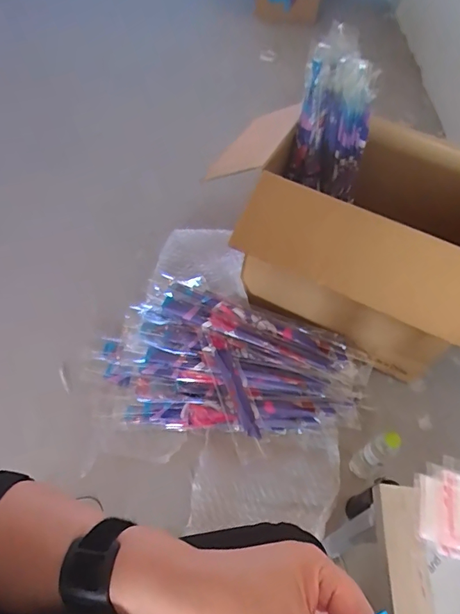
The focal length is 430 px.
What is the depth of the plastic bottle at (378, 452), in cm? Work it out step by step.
Edge pixels: (394, 431), (356, 476)
Actual span ≈ 14.1 cm
Span in the image = √((394 - 356)² + (476 - 431)²) = 59 px
Distance from the camera = focal length · actual span / span in the image = 430 · 14.1 / 59 = 102.8 cm
